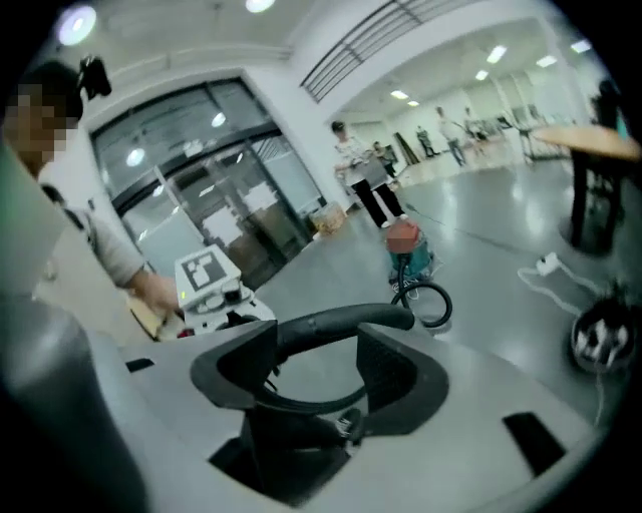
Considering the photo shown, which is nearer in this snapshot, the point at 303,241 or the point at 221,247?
the point at 221,247

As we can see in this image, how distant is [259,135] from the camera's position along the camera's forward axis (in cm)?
259.1

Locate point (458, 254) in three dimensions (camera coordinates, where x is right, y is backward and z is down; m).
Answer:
(1.237, -1.039, 0.046)

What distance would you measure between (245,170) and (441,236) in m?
3.143

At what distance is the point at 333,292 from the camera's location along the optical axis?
158.5cm

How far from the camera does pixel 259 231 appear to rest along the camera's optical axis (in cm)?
264.5

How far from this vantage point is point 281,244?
2901mm

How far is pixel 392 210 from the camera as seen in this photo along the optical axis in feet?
6.535

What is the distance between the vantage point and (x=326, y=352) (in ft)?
3.333

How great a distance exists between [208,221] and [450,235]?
3.249m

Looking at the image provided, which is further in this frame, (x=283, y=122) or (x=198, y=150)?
(x=283, y=122)

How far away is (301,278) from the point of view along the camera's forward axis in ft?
7.233

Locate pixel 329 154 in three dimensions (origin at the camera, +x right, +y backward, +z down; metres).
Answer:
(0.301, -3.296, -2.282)

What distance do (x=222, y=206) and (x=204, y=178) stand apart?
58.5 cm

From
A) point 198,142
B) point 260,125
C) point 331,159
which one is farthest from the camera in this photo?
point 331,159

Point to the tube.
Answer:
[345,324]

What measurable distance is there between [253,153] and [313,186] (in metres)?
1.504

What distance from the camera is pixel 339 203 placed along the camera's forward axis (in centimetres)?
344.9
